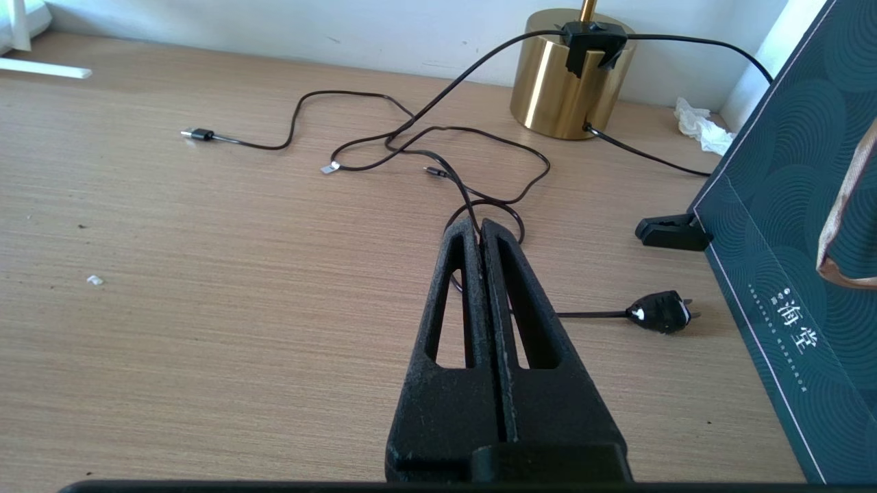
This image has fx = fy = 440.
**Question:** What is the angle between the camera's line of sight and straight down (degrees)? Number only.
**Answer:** 43

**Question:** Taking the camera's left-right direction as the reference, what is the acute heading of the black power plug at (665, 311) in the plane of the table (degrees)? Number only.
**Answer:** 9

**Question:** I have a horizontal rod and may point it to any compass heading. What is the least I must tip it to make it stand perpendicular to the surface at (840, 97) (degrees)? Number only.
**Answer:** 3

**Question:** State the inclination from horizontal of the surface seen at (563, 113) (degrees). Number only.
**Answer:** 90

